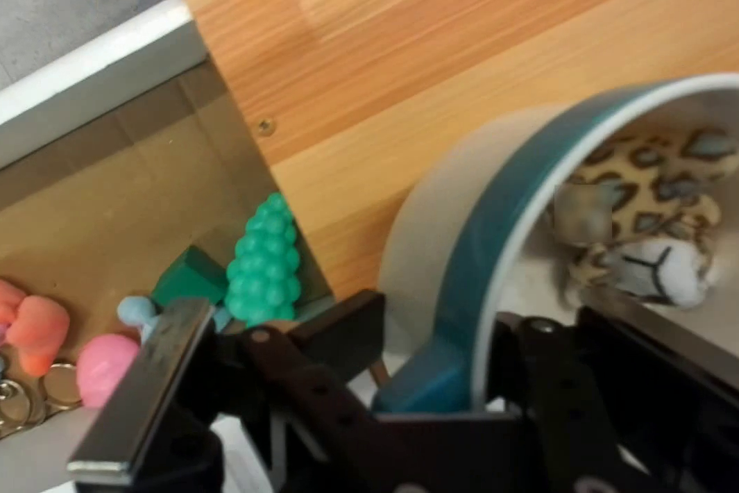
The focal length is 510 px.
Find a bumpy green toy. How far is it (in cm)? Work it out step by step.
Pixel: (265, 267)
Edge pixels: (232, 260), (301, 258)
Apparent span = √((301 − 232)² + (260 − 258)²) = 69 px
Real span ≈ 3.9 cm
Distance from the camera = focal length × real span / apparent span = 510 × 3.9 / 69 = 28.8 cm
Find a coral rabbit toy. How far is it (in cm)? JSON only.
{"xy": [16, 316], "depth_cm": 29.4}
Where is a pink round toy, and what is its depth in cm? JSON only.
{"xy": [105, 368], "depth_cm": 29.5}
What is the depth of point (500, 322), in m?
0.137
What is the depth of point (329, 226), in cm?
20.5
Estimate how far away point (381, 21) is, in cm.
18.8
